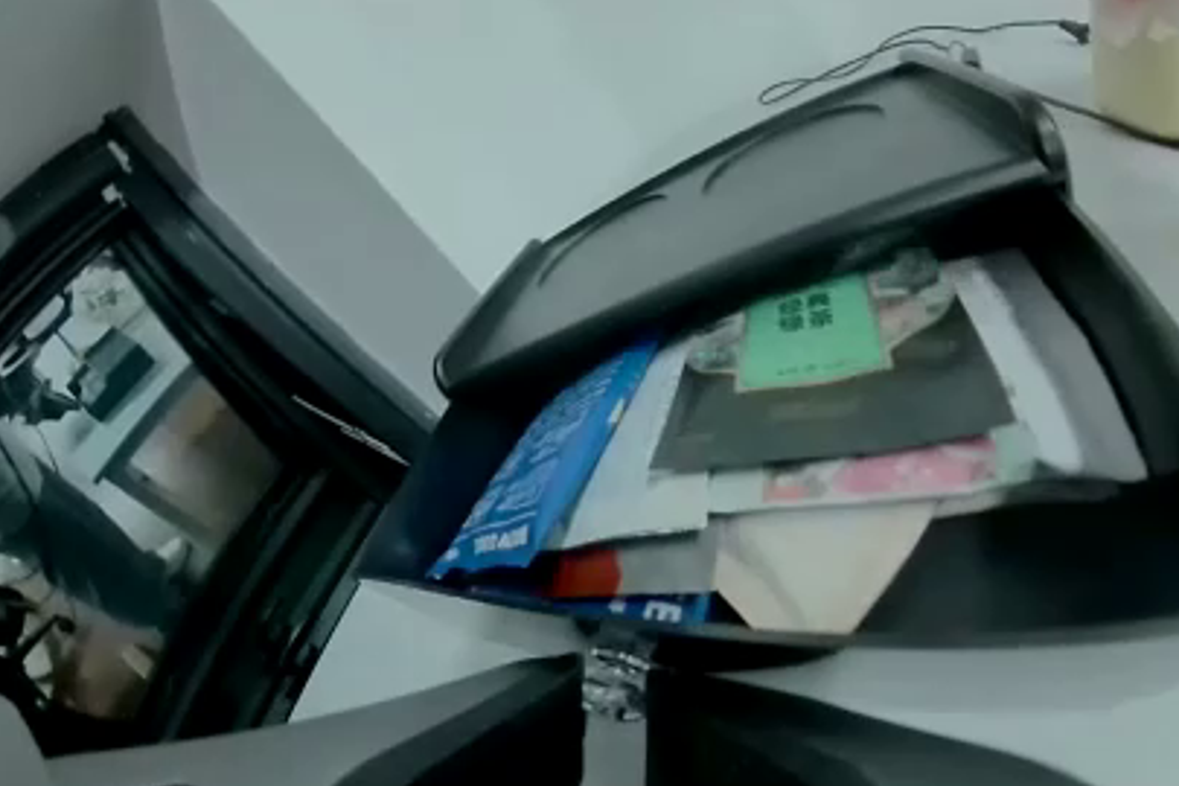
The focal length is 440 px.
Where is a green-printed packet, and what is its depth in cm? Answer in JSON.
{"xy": [834, 342], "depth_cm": 10.2}
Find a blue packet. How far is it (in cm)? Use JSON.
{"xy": [540, 452], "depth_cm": 14.3}
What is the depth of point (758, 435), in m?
0.10
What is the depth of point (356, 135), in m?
0.33
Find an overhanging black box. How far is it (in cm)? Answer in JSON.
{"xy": [775, 193], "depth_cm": 13.1}
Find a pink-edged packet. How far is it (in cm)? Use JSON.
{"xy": [895, 478], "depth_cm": 7.9}
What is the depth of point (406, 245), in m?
0.40
